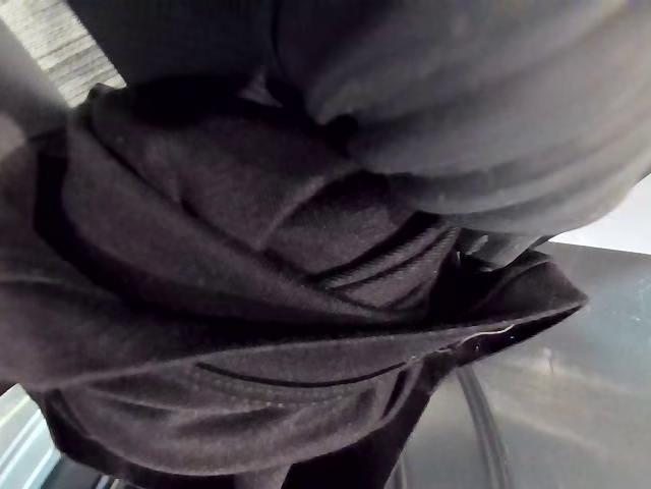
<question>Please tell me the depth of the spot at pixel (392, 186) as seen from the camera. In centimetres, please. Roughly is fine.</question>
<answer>About 7 cm from the camera.</answer>
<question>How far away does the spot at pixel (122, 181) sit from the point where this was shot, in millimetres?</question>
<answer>Close to 61 mm.</answer>
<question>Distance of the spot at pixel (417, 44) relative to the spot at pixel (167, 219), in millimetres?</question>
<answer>They're about 57 mm apart.</answer>
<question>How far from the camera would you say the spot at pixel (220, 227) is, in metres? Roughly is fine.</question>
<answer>Approximately 0.06 m.</answer>
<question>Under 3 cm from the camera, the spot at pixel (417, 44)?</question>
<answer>no</answer>
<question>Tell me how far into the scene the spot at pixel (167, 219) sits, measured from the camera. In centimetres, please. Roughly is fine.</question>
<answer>6 cm, roughly.</answer>
